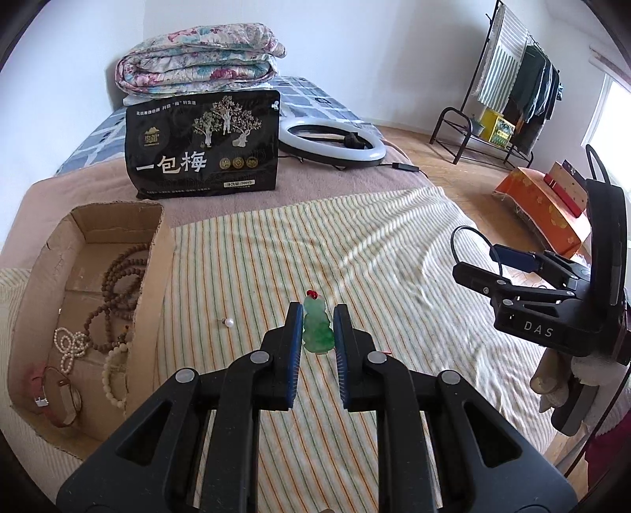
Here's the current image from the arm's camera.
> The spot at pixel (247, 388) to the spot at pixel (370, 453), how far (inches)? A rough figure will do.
7 in.
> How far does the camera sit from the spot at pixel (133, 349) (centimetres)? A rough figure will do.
12 cm.
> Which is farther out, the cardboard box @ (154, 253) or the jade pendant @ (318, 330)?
The cardboard box.
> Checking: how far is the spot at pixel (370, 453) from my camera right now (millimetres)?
153 mm.
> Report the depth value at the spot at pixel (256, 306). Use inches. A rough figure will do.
9 in.
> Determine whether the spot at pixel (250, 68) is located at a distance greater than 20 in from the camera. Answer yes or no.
Yes.
